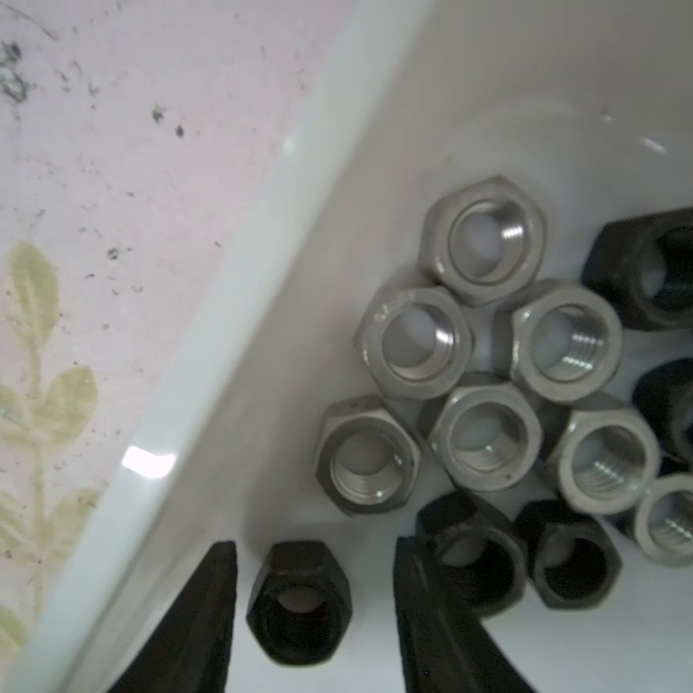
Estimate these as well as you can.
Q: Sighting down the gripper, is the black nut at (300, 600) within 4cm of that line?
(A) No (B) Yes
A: (B) Yes
